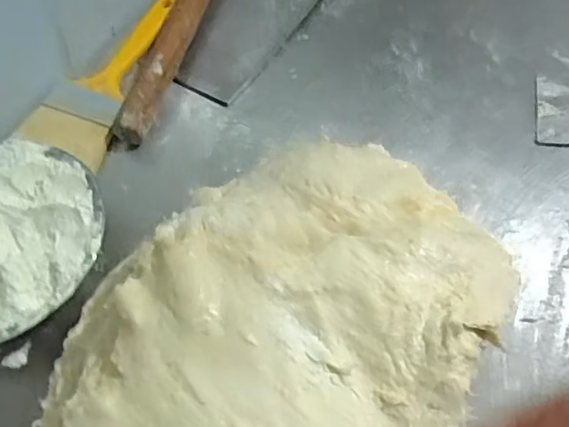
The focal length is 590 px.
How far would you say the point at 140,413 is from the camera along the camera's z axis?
0.282 metres

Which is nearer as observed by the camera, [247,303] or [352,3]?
[247,303]

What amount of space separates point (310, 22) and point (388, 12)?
0.238 feet

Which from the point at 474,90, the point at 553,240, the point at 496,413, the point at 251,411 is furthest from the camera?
the point at 474,90

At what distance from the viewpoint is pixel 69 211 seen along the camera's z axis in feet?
1.387

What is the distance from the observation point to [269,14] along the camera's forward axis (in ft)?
1.768

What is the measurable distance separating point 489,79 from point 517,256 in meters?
0.161

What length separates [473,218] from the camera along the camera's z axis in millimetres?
428

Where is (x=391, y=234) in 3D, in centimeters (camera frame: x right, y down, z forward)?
(6.1, 1.2, 32.5)

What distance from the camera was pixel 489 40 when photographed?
0.496 meters

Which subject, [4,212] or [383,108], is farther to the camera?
[383,108]

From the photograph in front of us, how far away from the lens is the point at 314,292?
0.996 feet

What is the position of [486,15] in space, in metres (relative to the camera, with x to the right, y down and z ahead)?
(0.184, -0.180, 0.514)

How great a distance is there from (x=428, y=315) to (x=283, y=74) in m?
0.279

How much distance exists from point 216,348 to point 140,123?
0.790ft

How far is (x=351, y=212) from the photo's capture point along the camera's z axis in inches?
13.59

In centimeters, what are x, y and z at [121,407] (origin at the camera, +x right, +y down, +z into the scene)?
(-7.5, 9.1, 28.5)

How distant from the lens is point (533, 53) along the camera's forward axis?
483mm

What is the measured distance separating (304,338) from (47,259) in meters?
0.204

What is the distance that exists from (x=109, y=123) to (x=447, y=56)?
29.2cm

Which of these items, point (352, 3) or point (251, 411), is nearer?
point (251, 411)

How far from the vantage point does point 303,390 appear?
0.282 m

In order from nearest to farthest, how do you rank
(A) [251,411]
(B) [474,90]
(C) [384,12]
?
1. (A) [251,411]
2. (B) [474,90]
3. (C) [384,12]
